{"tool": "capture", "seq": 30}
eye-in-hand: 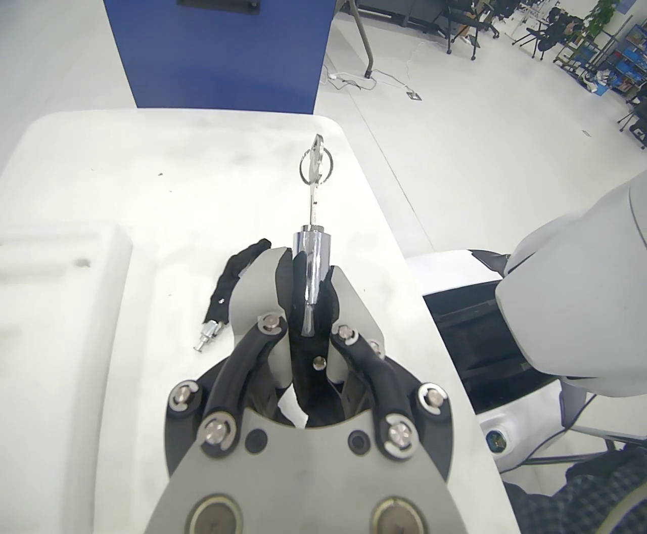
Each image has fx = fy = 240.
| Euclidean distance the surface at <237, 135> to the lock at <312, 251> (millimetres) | 443 |
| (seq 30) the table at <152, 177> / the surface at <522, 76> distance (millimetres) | 5378 |
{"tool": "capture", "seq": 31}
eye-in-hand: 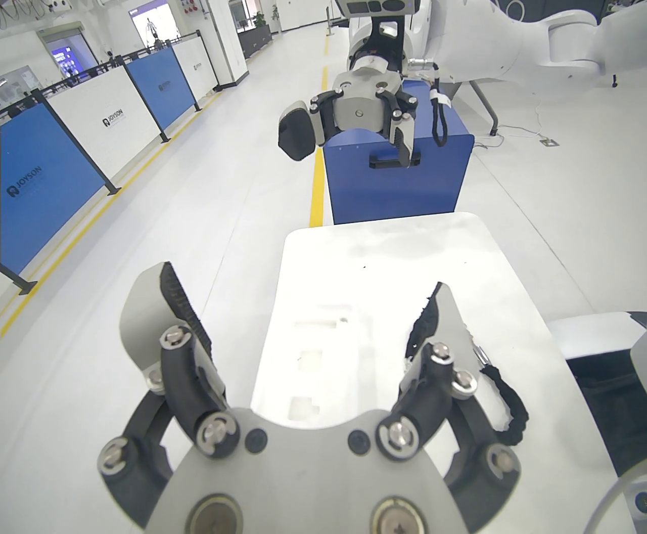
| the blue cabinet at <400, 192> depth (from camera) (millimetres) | 755 |
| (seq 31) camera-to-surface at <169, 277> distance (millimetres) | 105 |
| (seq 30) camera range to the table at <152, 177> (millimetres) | 369 |
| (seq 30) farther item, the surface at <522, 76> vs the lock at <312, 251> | surface at <522, 76> |
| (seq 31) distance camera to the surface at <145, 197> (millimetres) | 2566 |
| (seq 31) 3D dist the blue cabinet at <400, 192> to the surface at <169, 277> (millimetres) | 778 |
